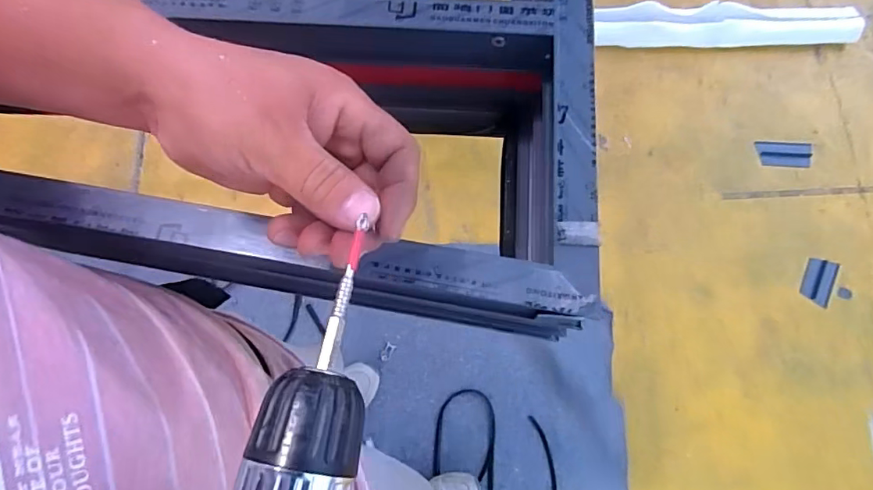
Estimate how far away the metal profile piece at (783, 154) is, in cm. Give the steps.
Edges: (755, 150), (813, 152)
Real size ~ 16.2 cm
Size in pixels = sqrt((813 - 755)**2 + (152 - 150)**2) = 58 px
Focal length ~ 530 px
Depth = focal length * real size / size in pixels = 530 * 16.2 / 58 = 148.0 cm
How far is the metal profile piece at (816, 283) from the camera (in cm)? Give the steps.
Edges: (826, 260), (813, 302)
Real size ~ 11.6 cm
Size in pixels = sqrt((826 - 813)**2 + (302 - 260)**2) = 44 px
Depth = focal length * real size / size in pixels = 530 * 11.6 / 44 = 139.7 cm
